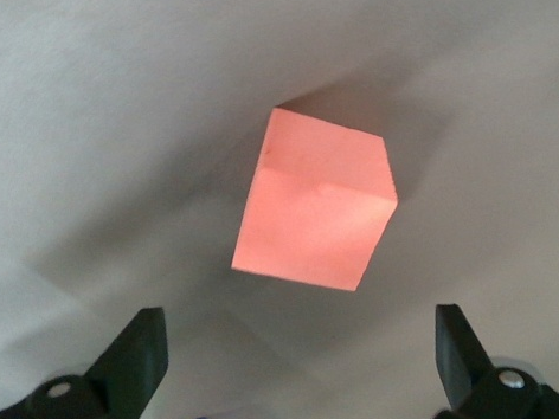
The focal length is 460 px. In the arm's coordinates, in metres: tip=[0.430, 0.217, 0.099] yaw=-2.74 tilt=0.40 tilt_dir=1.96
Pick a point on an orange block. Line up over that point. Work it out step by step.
Orange block: pixel (315, 212)
Spot straight below the gripper: (307, 248)
Error right in the image ≈ 0.004 m
Error up in the image ≈ 0.019 m
Image right, in the arm's axes = (cos(yaw), sin(yaw)) = (cos(-2.74), sin(-2.74)) = (-0.920, -0.391)
Image up, in the arm's axes = (-sin(yaw), cos(yaw)) = (0.391, -0.920)
Move = error right · image right + error up · image up = 0.004 · (-0.920, -0.391) + 0.019 · (0.391, -0.920) = (0.004, -0.019) m
Target = tip + move = (0.430, 0.217) + (0.004, -0.019) = (0.434, 0.198) m
Distance to move = √(0.004² + (-0.019)²) = 0.019 m
Already lined up (within 0.02 m)? 0.019 < 0.02, so yes
